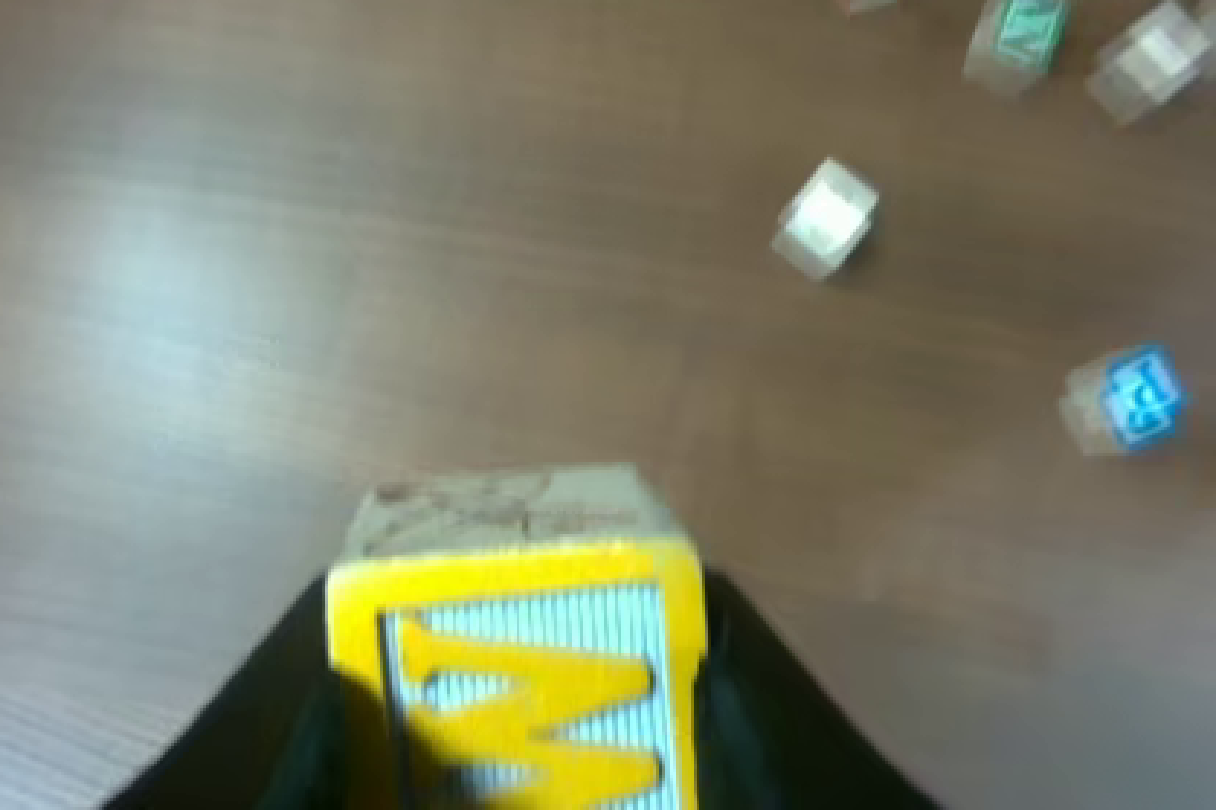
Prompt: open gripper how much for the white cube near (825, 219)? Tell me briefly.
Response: Around 3.4 cm, I'd say.

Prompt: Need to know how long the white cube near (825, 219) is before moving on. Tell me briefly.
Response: Estimated 4.9 cm.

